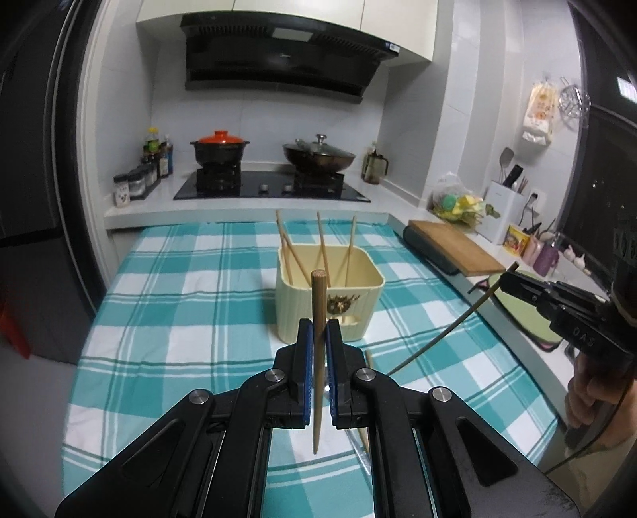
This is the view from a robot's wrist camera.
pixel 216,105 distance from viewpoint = 94.5 cm
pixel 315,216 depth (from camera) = 80.0 cm
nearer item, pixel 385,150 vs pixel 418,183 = pixel 418,183
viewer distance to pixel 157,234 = 61.3 cm
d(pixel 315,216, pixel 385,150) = 73.6 cm
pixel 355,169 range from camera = 134.8 cm
